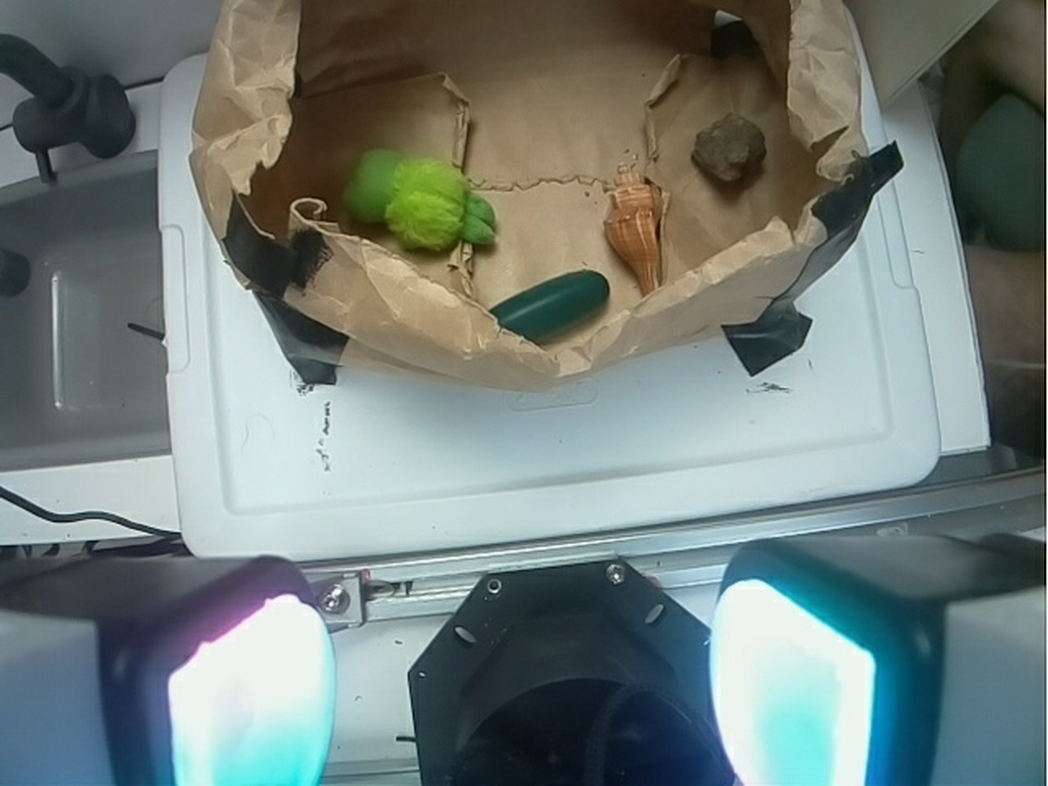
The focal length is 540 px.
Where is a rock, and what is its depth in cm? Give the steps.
Pixel: (727, 151)
Endpoints: (706, 174), (755, 125)
Size in pixels = √((755 - 706)² + (174 - 125)²) = 69 px
True size ≈ 3.4 cm
Distance from the camera = focal length × true size / size in pixels = 540 × 3.4 / 69 = 26.6 cm
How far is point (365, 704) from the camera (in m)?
0.282
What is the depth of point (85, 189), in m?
0.327
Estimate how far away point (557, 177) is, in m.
0.297
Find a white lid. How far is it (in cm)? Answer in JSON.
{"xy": [541, 444], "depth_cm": 28.7}
